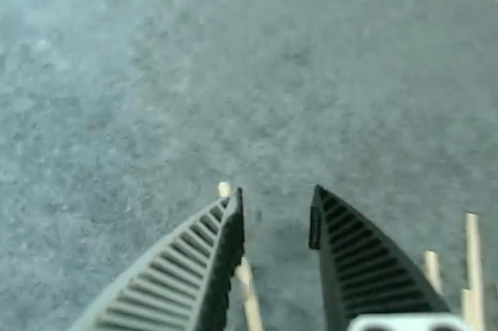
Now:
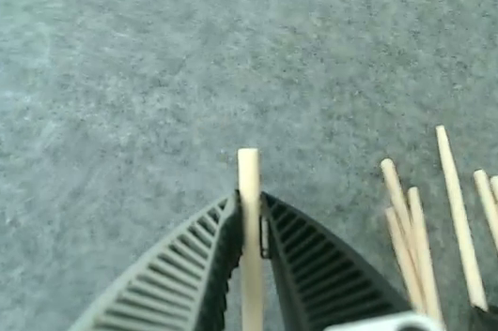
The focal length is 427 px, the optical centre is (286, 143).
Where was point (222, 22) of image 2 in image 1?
[319, 90]
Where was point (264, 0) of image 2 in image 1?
[356, 83]
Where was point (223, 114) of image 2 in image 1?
[301, 169]
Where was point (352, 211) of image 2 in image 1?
hidden
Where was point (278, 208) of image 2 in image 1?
on the gripper
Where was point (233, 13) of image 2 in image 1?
[329, 86]
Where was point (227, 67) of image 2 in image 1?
[314, 130]
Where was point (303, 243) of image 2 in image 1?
on the gripper
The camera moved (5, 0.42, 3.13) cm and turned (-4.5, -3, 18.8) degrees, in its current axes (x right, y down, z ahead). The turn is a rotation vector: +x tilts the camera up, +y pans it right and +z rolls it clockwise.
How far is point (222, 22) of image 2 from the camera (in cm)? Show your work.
In image 1: (319, 90)
Lens distortion: small
With the camera's turn undone = (319, 90) rotated by (4.5, 3, -18.8) degrees = (317, 44)
Disparity in x = 317 - 222 = 95 px
Pixels from centre = 317 - 286 = 31 px
Depth = (focal length × move right - pixels from centre × move ahead) / disparity = (427 × 5 - 31 × 3.13) / 95 = (2135 - 97.03) / 95 = 2037.97 / 95 = 21.5 cm
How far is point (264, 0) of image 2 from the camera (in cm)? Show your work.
In image 1: (356, 83)
Lens distortion: small
With the camera's turn undone = (356, 83) rotated by (4.5, 3, -18.8) degrees = (351, 25)
Disparity in x = 351 - 264 = 87 px
Pixels from centre = 351 - 286 = 65 px
Depth = (focal length × move right - pixels from centre × move ahead) / disparity = (427 × 5 - 65 × 3.13) / 87 = (2135 - 203.45) / 87 = 1931.55 / 87 = 22.2 cm
